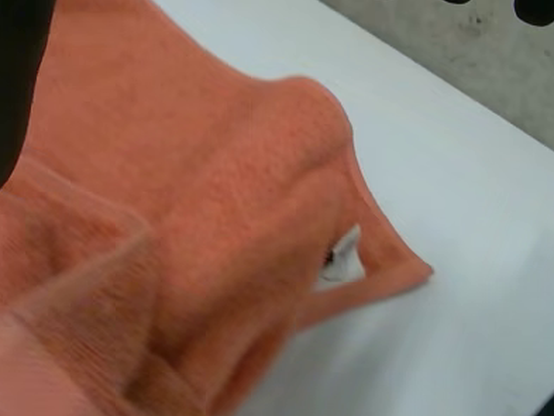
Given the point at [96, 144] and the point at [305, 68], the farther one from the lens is the point at [305, 68].
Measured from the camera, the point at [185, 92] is 42.0 centimeters away.
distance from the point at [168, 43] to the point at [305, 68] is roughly 14.2 centimeters
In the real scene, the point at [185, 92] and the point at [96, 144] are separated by 9.0 centimeters, point to point.
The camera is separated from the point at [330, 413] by 27.7 centimeters.
